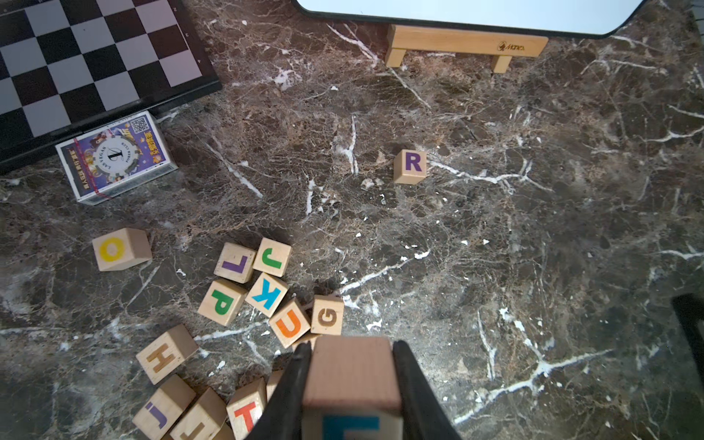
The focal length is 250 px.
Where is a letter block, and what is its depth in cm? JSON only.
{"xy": [174, 345], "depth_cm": 21.8}
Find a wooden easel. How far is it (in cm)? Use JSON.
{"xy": [507, 46], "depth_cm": 29.5}
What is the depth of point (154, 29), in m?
0.263
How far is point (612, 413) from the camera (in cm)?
29.4
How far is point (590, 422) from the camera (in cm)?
28.8
